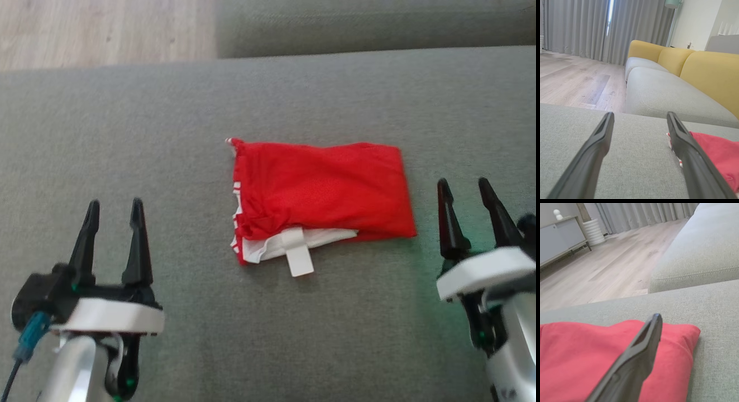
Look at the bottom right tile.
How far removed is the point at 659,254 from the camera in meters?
1.935

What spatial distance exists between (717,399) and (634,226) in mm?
3961

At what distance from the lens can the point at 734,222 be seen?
0.681 m

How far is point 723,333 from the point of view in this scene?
21.5 centimetres

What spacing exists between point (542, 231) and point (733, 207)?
214.7cm

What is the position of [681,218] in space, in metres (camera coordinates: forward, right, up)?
(3.360, 0.706, 1.462)

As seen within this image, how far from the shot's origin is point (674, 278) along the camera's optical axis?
0.542m

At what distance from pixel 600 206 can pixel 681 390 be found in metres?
4.157

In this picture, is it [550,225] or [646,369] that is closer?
[646,369]

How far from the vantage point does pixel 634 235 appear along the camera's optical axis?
10.599 ft

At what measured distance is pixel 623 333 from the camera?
8.45 inches

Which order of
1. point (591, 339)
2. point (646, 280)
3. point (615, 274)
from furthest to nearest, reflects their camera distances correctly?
1. point (615, 274)
2. point (646, 280)
3. point (591, 339)

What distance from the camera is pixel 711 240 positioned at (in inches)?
23.28

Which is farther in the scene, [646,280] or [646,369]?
[646,280]

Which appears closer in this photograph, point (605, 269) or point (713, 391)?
point (713, 391)

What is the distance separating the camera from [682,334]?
201 mm

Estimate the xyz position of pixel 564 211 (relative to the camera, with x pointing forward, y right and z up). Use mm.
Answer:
(3257, -1060, 1333)

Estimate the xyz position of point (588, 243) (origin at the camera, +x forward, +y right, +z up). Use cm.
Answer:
(310.6, -69.4, 83.4)

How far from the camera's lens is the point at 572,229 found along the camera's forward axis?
2874 mm

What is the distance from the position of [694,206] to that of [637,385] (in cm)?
365.8

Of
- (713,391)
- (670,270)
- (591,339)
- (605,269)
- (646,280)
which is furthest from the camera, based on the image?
(605,269)

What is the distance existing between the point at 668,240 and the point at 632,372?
2.386 meters
